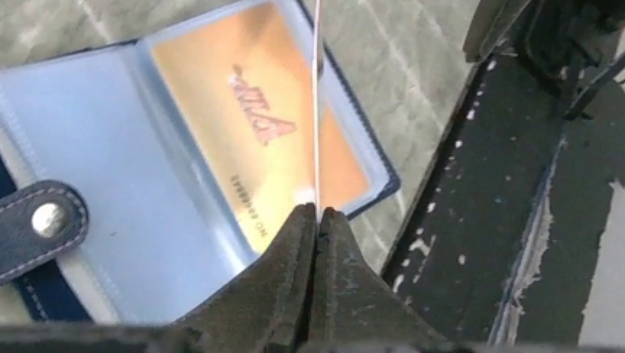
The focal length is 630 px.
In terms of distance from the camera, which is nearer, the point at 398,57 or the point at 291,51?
the point at 291,51

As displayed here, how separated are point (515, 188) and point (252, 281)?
26.3 centimetres

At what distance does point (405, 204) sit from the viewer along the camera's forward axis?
0.295m

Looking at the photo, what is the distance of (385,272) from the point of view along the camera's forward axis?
0.939 feet

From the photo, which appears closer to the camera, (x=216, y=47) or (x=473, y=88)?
(x=216, y=47)

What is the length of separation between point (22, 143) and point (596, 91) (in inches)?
12.56

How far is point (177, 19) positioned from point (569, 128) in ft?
0.775

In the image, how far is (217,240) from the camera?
228 mm

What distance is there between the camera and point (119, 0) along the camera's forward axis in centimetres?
24.6

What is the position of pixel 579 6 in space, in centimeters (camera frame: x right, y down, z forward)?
(17.0, -10.8, 38.4)

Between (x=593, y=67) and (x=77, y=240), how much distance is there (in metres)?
0.324

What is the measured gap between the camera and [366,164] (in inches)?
10.12

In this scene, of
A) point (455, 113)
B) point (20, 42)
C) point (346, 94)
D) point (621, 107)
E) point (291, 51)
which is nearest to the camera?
point (20, 42)

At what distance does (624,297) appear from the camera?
0.355 meters

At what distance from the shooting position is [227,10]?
24.1 cm

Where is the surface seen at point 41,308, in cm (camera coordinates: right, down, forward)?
(-8.0, 3.9, 19.1)

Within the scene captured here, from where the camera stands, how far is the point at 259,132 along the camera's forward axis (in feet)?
0.785

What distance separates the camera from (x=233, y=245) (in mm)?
232

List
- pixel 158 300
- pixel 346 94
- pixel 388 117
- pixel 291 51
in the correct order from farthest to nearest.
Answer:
1. pixel 388 117
2. pixel 346 94
3. pixel 291 51
4. pixel 158 300

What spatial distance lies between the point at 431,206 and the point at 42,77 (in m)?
0.182

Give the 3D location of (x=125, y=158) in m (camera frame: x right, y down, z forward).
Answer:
(-0.061, -0.006, 0.207)

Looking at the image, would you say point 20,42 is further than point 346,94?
No

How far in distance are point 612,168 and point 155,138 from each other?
0.286 m
